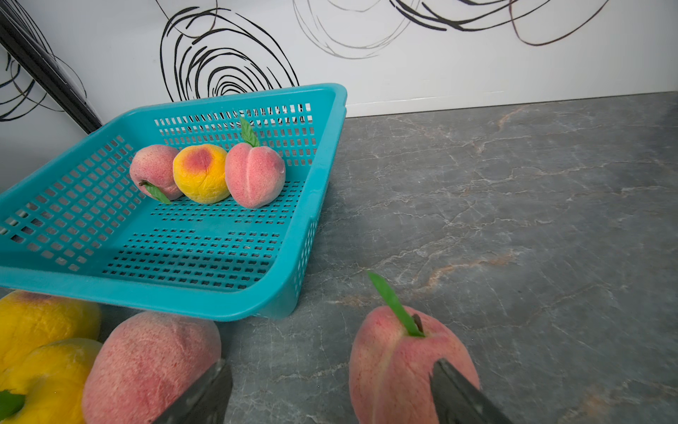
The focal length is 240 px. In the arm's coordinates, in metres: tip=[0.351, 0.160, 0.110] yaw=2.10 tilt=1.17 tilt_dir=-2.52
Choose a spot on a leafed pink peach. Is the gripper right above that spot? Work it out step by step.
Leafed pink peach: pixel (397, 366)
Going straight down, the gripper lands at: (354, 371)
Offset right in the picture: about 0.024 m
Offset up in the picture: about 0.000 m
Picture right, in the arm's axes = (cos(yaw), sin(yaw)) = (cos(2.10), sin(2.10)) = (-0.505, 0.863)
Picture up, in the arm's axes = (-sin(yaw), cos(yaw)) = (-0.863, -0.505)
Move = offset right * picture right + offset up * picture up = 0.024 * (-0.505, 0.863) + 0.000 * (-0.863, -0.505) = (-0.012, 0.021) m
New position = tip + move = (0.351, 0.160) + (-0.012, 0.021) = (0.339, 0.181) m
Distance to move = sqrt((-0.012)^2 + 0.021^2) = 0.024 m
Lined up (within 0.02 m)? 0.024 >= 0.02, so no
